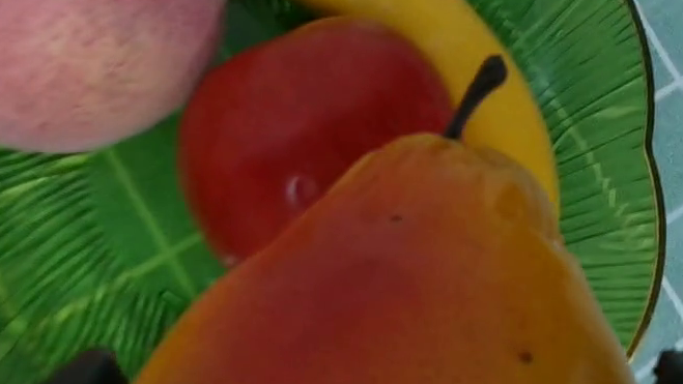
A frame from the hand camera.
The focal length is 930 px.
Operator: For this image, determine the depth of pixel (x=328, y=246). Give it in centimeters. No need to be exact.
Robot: 12
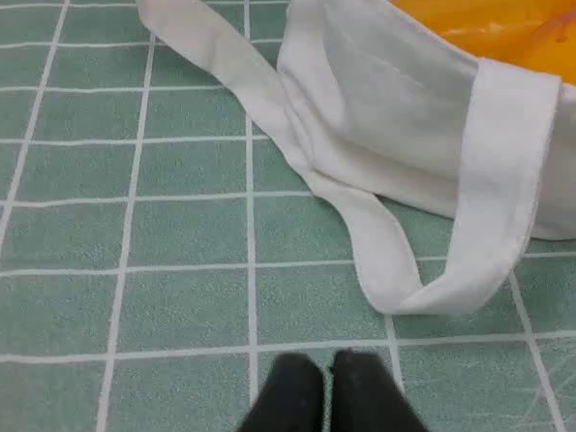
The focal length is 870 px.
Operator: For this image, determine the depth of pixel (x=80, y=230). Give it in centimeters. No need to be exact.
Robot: 32
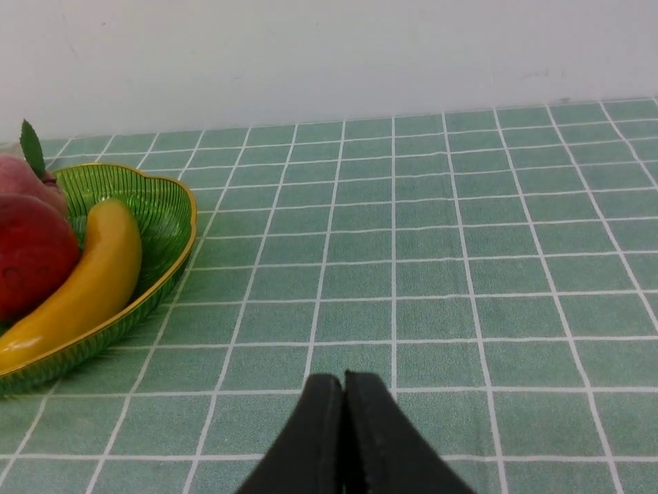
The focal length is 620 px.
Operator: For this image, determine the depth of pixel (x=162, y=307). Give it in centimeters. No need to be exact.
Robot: 39
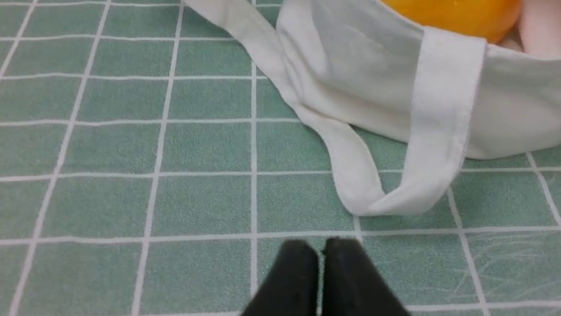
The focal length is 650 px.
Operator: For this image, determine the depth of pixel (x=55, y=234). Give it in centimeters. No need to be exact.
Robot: 28
